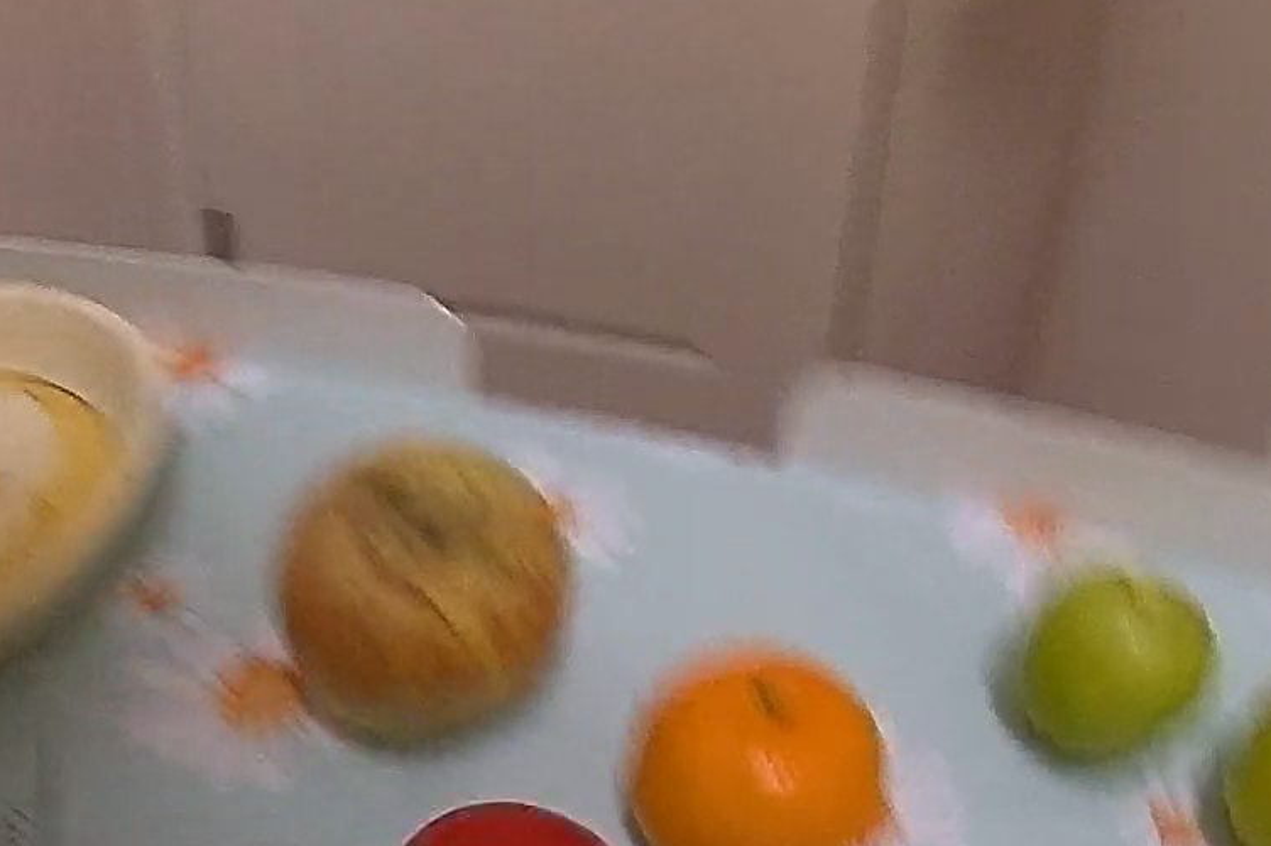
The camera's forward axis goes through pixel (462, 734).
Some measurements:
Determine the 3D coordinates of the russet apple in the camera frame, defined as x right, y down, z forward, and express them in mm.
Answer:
(-15, -6, 279)
